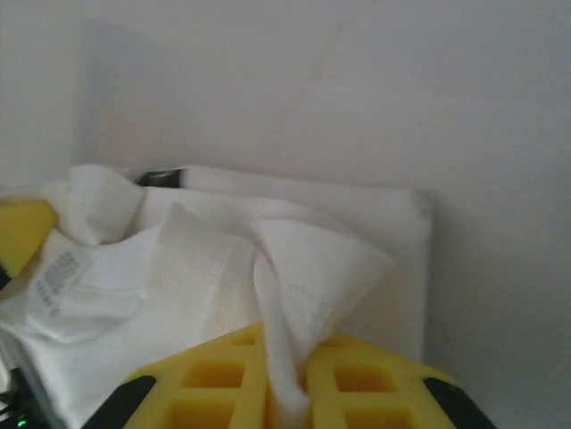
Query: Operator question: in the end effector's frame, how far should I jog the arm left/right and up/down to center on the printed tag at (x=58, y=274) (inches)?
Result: left by 4.2; down by 1.0
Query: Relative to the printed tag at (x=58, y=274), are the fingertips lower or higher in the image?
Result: lower
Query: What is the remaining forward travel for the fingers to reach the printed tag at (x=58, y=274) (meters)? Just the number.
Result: 0.062
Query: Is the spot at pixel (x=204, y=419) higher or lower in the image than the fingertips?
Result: lower
